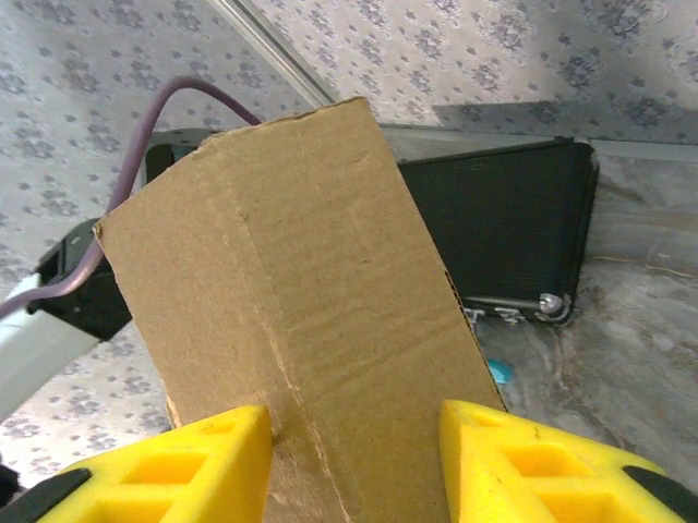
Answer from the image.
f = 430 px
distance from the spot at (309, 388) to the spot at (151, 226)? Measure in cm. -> Roughly 6.2 centimetres.
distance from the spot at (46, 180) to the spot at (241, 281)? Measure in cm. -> Roughly 67.7 centimetres.
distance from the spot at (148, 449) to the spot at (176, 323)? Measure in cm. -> Roughly 5.0 centimetres.
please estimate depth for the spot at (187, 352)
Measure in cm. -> Roughly 11.7 centimetres.
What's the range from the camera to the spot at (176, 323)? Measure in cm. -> Roughly 11.7 centimetres.
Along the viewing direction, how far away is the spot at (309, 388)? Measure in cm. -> Roughly 8.6 centimetres.
